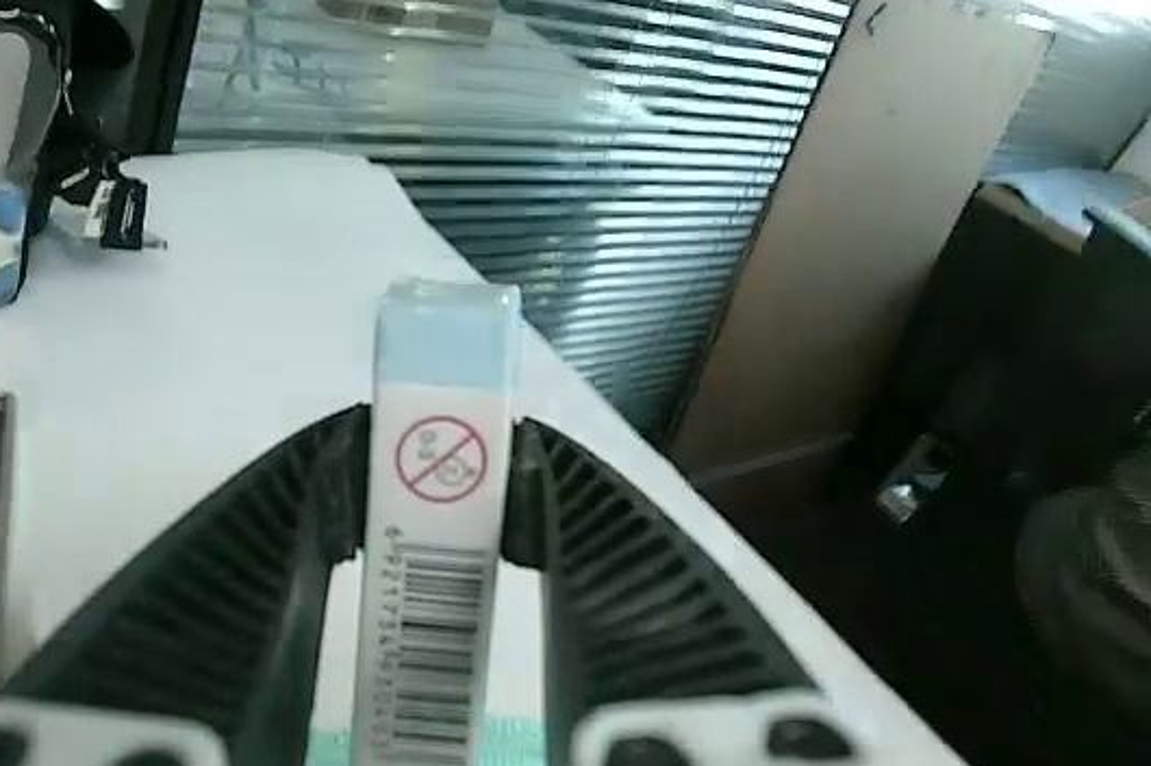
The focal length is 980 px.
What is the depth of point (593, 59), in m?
0.948
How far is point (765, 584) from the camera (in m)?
0.532
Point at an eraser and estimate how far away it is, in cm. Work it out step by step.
Position in the image: (446, 346)
Opposite edges: (365, 530), (499, 544)
Size in pixels = √((499 - 365)² + (544 - 530)²) = 135 px
Actual size ≈ 1.8 cm
Depth = focal length · actual size / size in pixels = 980 · 1.8 / 135 = 13.1 cm
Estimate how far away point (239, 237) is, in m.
0.657
